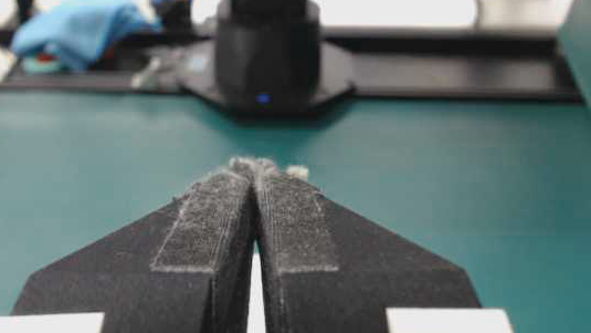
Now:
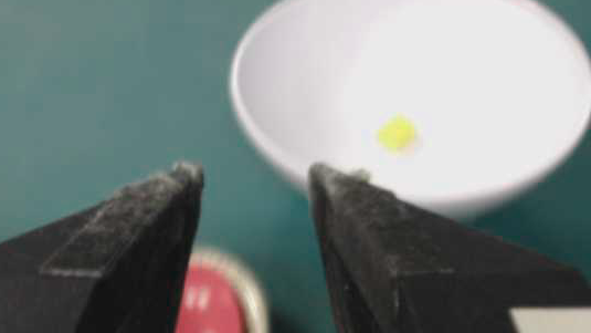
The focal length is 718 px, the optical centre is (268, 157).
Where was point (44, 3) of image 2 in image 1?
[15, 241]
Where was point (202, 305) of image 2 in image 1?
out of view
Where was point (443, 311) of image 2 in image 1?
on the gripper
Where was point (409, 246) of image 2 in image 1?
on the gripper
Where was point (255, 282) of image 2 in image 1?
out of view
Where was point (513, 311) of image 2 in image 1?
on the gripper
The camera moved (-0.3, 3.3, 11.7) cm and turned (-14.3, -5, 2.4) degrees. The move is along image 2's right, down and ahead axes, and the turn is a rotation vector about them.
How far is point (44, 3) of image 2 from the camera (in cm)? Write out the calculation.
Same point in image 1: (15, 241)
Lens distortion: small
Corrected for the turn = (15, 241) rotated by (14.3, 5, -2.4) degrees = (84, 70)
Parallax in y = 70 − 3 = 67 px
Pixels from centre = 70 − 157 = -87 px
Depth = (focal length × move down − pixels from centre × move ahead) / parallax = (718 × 3.3 − (-87) × 11.7) / 67 = (2369.4 − (-1017.9)) / 67 = 3387.3 / 67 = 50.6 cm
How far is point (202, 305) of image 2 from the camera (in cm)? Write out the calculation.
Same point in image 1: out of view, so can't triangulate
Estimated depth ≈ 28.1 cm
